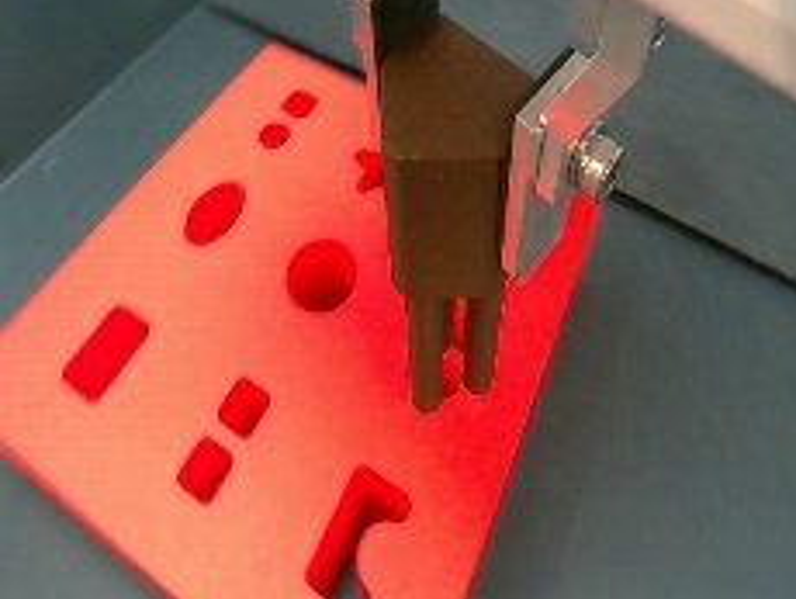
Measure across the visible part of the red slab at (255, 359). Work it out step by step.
Physical size: about 22.9 cm
Edge pixels: (70, 258), (501, 494)
Size in the image = sqrt((501 - 70)^2 + (494 - 258)^2) = 491 px
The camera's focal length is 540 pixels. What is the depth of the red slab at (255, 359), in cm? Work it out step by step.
Distance = focal length * physical size / size in the image = 540 * 22.9 / 491 = 25.2 cm
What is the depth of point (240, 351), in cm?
24.9
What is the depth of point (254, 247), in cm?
27.8
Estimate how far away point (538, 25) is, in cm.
36.8
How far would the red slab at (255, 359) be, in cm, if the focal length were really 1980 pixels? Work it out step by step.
Distance = focal length * physical size / size in the image = 1980 * 22.9 / 491 = 92.3 cm
